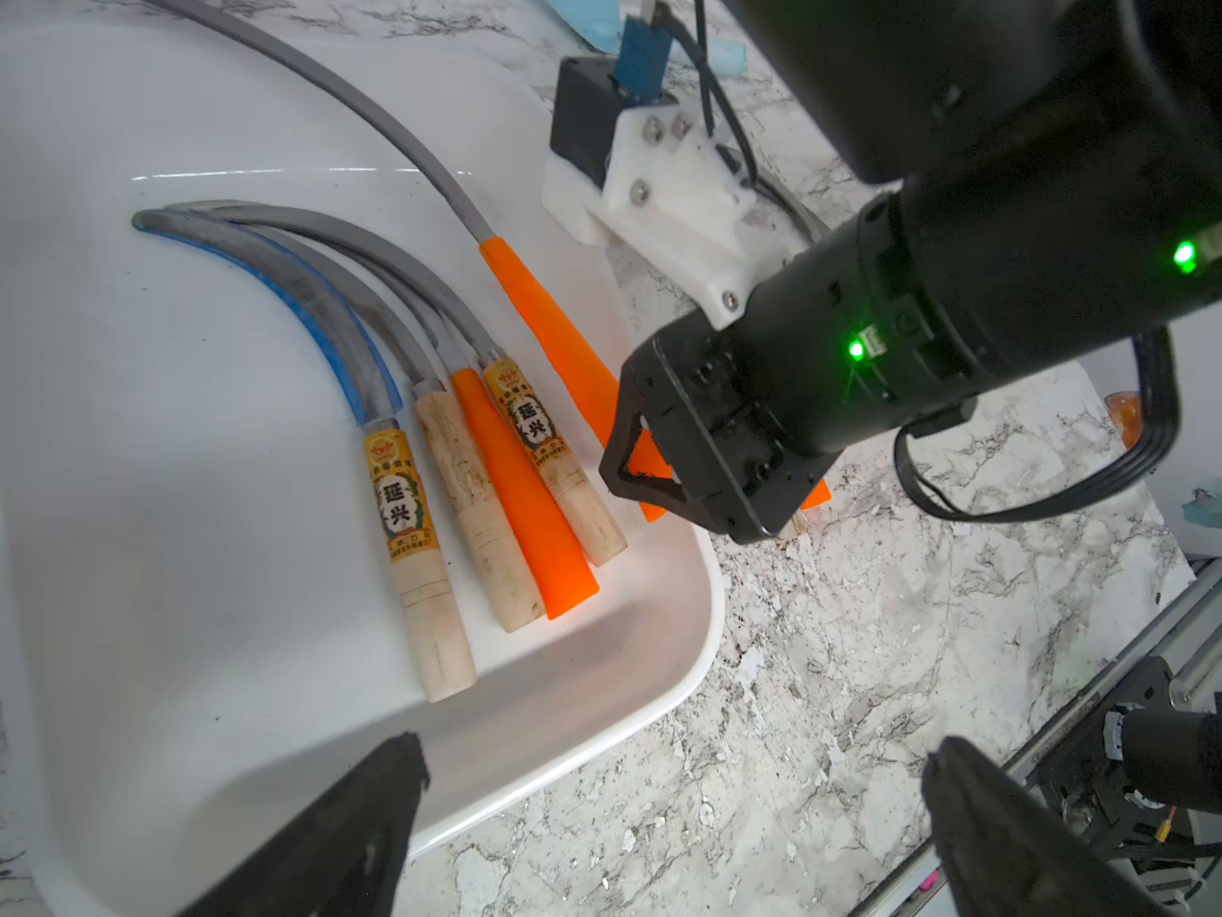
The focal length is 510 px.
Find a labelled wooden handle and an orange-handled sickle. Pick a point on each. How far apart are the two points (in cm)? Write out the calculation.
Labelled wooden handle: pixel (508, 581), depth ≈ 26.3 cm
Orange-handled sickle: pixel (544, 533), depth ≈ 28.0 cm
Gap in the image plane ≈ 2.6 cm
Depth gap = 28.0 - 26.3 = 1.7 cm
Straight-line distance = √(gap in the image plane² + depth gap²) = √(2.6² + 1.7²) = 3.1 cm
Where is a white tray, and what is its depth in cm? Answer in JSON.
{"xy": [202, 657], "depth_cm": 22.8}
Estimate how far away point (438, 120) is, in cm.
30.8
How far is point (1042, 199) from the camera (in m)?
0.09
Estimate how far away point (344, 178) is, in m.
0.31
